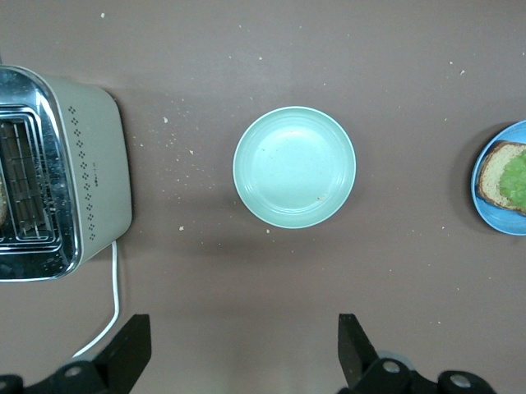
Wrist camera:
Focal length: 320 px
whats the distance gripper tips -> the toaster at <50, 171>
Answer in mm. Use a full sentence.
The toaster at <50, 171> lies roughly 310 millimetres from the fingertips.
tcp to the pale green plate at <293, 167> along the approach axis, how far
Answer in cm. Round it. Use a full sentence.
Counting only the direction the gripper points, the pale green plate at <293, 167> is ahead of the jaw tips by 38 centimetres.
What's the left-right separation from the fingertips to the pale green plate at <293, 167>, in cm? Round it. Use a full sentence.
To line the gripper up with the pale green plate at <293, 167>, it needs to move 6 centimetres to the right.
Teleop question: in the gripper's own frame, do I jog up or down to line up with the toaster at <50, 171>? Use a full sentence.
In the end effector's frame, the vertical direction toward the toaster at <50, 171> is up.
